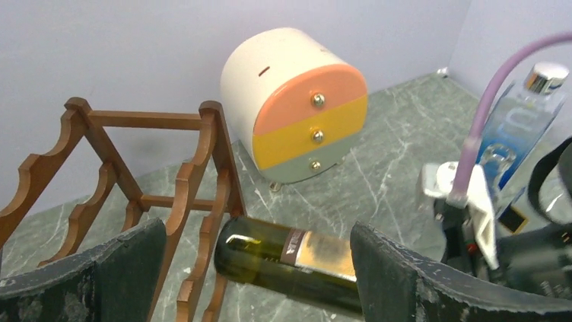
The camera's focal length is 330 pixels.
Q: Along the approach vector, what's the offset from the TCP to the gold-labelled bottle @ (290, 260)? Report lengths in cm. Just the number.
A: 6.2
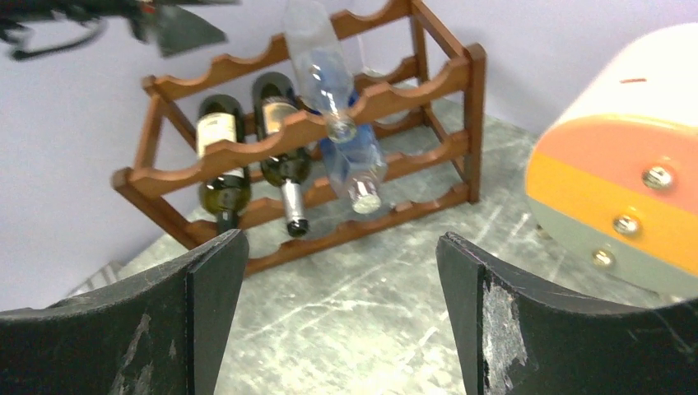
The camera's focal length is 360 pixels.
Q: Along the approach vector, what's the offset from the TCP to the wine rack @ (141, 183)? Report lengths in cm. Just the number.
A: 18.6
